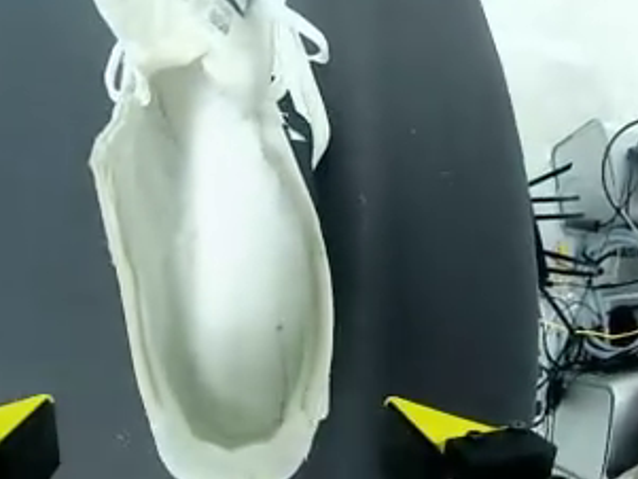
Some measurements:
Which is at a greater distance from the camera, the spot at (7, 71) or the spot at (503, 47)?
spot at (503, 47)
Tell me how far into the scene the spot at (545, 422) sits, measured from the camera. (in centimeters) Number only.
86.8
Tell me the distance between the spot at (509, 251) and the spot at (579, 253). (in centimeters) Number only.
85.2
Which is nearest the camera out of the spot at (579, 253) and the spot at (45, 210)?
spot at (45, 210)
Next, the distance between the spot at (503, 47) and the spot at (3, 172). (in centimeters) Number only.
137.1
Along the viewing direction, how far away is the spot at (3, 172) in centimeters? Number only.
23.1
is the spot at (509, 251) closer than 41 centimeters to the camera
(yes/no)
yes
